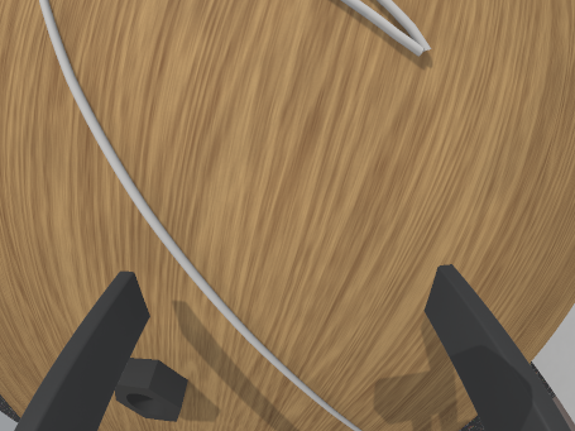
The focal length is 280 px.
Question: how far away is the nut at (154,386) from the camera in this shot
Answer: The camera is 0.12 m from the nut at (154,386).

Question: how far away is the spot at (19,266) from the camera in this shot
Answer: The camera is 0.10 m from the spot at (19,266).

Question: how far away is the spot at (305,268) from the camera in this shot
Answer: The camera is 0.11 m from the spot at (305,268).

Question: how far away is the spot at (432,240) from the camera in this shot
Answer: The camera is 0.11 m from the spot at (432,240).

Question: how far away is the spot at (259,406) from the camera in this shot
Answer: The camera is 0.15 m from the spot at (259,406).

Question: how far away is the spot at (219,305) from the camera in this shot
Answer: The camera is 0.11 m from the spot at (219,305).

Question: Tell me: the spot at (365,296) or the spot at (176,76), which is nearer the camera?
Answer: The spot at (176,76) is closer to the camera.

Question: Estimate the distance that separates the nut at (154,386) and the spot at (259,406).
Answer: ~0.07 m

